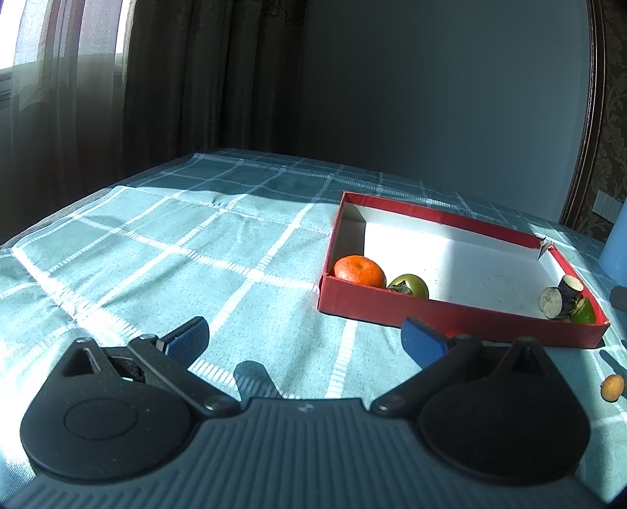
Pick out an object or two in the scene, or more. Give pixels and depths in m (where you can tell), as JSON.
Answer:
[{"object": "small yellow fruit", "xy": [612, 386]}, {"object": "white floor", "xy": [477, 288], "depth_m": 0.263}, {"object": "green persimmon", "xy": [410, 284], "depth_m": 0.203}]

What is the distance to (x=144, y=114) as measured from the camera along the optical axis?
0.712 metres

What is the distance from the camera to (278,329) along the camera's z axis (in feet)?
0.635

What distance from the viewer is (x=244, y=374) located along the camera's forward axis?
157mm

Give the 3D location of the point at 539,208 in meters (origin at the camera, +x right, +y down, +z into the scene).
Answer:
(0.951, -0.164, 0.905)

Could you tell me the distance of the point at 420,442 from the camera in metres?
0.046

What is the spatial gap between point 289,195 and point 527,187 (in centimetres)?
105.2

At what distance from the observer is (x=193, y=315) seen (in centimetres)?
19.4

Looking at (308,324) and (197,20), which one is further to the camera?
(197,20)

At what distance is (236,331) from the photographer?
0.614ft

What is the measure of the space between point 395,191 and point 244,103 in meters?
0.714

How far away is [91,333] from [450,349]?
21.1 centimetres

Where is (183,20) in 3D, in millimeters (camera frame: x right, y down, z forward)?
(-364, -678, 612)

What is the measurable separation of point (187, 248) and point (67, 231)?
17.3 centimetres

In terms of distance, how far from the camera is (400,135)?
1109 millimetres

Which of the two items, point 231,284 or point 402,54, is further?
point 402,54

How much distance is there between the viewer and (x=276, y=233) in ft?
1.031

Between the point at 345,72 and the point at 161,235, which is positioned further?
the point at 345,72
